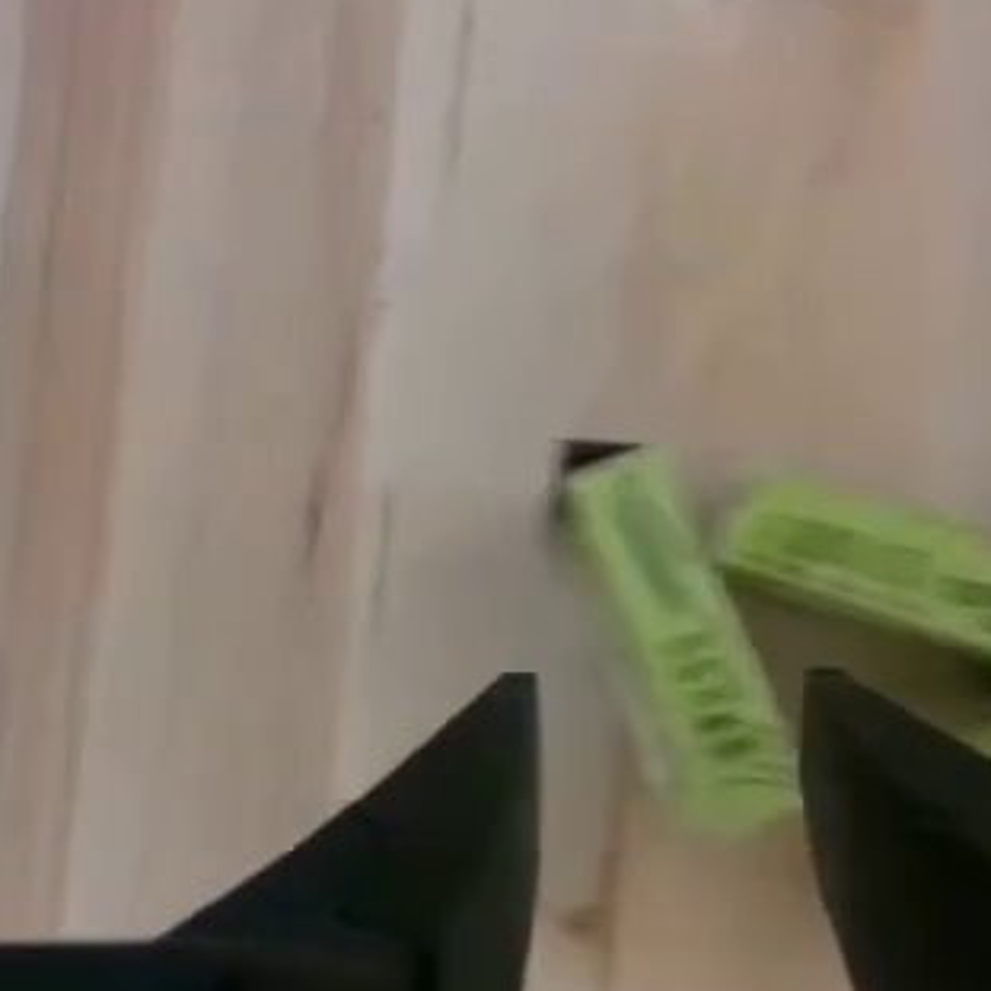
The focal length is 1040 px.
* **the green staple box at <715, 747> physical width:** 1.7 centimeters
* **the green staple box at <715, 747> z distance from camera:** 13.2 centimeters
